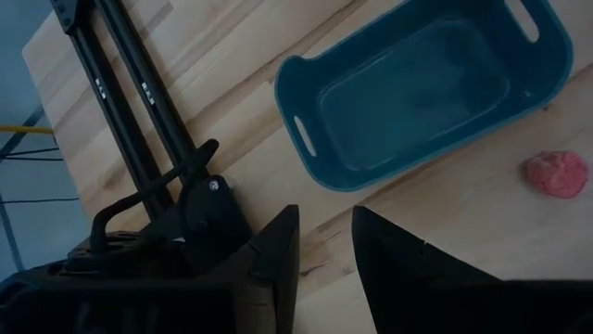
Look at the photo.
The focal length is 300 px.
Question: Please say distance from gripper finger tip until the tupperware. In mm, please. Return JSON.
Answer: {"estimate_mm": 158}

